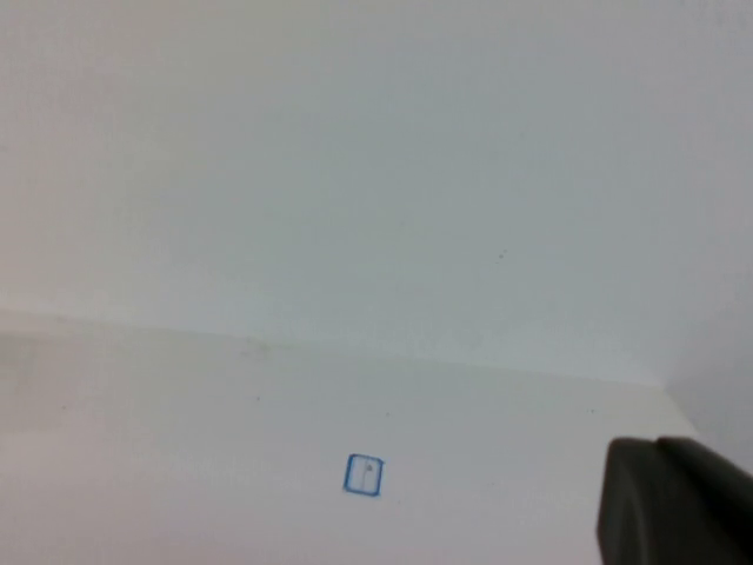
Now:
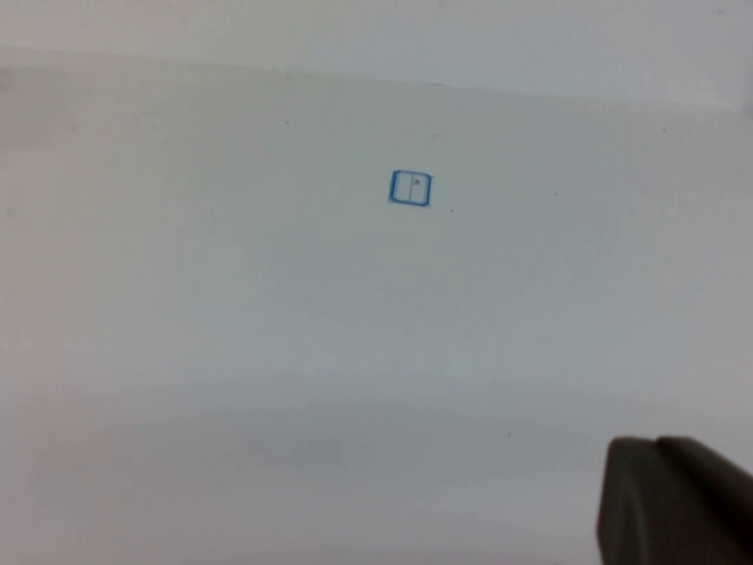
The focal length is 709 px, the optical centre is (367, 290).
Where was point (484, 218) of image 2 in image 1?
[426, 509]
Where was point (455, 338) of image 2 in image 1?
out of view
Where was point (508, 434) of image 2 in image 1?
out of view
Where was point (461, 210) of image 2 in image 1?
[407, 500]
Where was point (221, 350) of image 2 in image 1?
out of view
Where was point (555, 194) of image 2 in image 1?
[489, 482]
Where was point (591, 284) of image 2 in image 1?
out of view
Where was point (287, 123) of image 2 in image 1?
[261, 401]
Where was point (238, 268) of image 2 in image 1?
out of view
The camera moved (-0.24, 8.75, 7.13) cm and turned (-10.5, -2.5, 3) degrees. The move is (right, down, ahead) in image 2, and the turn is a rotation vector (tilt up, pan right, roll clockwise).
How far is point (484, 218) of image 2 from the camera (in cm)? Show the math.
In image 1: (426, 509)
Lens distortion: small
Corrected for the turn = (426, 509) rotated by (10.5, 2.5, -3) degrees = (462, 370)
Shift in y = 370 − 218 = 152 px
Pixels from centre = 370 − 290 = 80 px
Depth = (focal length × move down − pixels from centre × move ahead) / shift = (709 × 8.75 − 80 × 7.13) / 152 = (6203.75 − 570.4) / 152 = 5633.35 / 152 = 37.1 cm
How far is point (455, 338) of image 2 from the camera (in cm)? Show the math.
In image 1: out of view, so can't triangulate
Depth ≈ 30.8 cm
